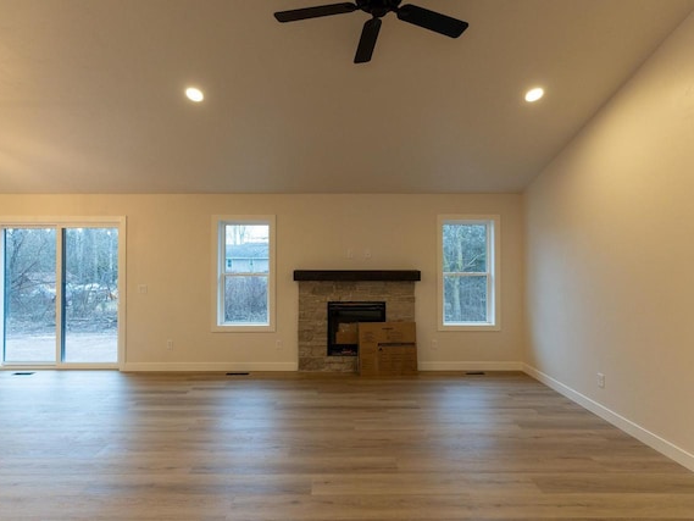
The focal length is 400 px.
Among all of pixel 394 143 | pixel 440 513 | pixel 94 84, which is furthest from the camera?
pixel 394 143

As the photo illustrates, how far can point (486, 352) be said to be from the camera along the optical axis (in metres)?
5.28

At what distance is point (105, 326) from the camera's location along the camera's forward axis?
208 inches

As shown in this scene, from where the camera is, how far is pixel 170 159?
4.45 meters

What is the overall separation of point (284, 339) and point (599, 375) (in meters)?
3.47

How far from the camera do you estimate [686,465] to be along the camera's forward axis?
8.92 feet

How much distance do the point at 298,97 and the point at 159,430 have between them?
307 centimetres

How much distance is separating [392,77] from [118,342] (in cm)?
456

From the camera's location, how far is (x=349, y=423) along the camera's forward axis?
344cm

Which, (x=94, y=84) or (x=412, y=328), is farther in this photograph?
(x=412, y=328)

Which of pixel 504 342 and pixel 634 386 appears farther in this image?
pixel 504 342

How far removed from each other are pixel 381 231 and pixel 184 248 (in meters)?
2.56

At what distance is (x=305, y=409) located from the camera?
380 centimetres

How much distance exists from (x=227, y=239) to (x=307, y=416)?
2.77 meters

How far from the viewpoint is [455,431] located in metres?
3.30

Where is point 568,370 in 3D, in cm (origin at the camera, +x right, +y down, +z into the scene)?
(228, 113, 419)

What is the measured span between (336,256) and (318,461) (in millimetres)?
2905

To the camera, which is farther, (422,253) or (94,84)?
(422,253)

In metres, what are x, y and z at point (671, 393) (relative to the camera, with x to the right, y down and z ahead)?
(2.29, 0.94, 2.88)

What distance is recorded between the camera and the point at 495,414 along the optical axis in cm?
368

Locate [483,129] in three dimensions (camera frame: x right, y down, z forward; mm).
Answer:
(1356, -1297, 4031)

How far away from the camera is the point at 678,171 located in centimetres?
283

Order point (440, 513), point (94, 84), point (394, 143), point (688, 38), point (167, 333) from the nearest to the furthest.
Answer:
point (440, 513) → point (688, 38) → point (94, 84) → point (394, 143) → point (167, 333)
